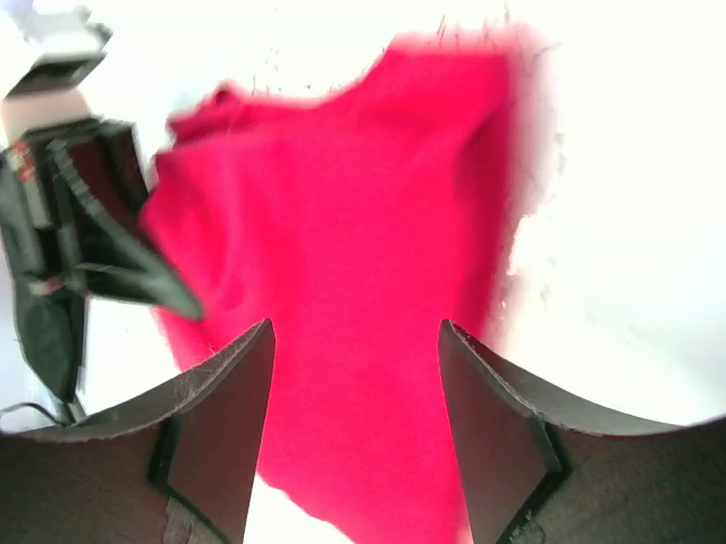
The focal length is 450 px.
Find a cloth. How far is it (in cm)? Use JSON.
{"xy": [338, 218], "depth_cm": 22.0}
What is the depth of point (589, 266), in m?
0.16
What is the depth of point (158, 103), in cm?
38.1
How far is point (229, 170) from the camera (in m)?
0.25
